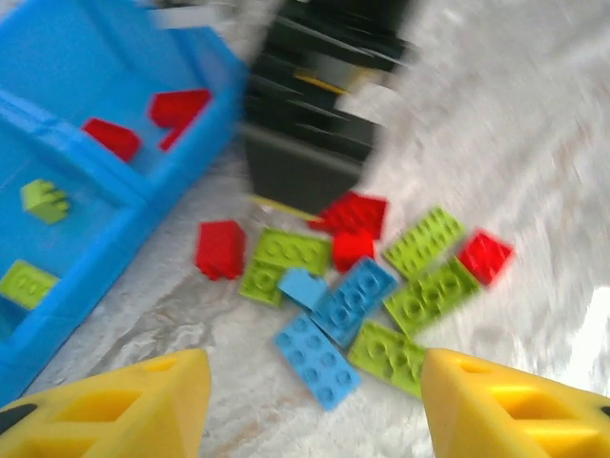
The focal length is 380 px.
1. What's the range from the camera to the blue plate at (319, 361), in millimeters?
262 mm.
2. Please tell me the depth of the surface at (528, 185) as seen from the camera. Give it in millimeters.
315 mm.
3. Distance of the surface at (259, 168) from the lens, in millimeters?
165 mm.
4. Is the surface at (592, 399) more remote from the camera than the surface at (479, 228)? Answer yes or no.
No.
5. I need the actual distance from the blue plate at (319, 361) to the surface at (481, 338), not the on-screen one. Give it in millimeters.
119 mm.
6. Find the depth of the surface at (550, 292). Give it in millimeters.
275 mm.
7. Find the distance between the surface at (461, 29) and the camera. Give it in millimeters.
409 mm.
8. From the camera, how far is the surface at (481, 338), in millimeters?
269 mm.
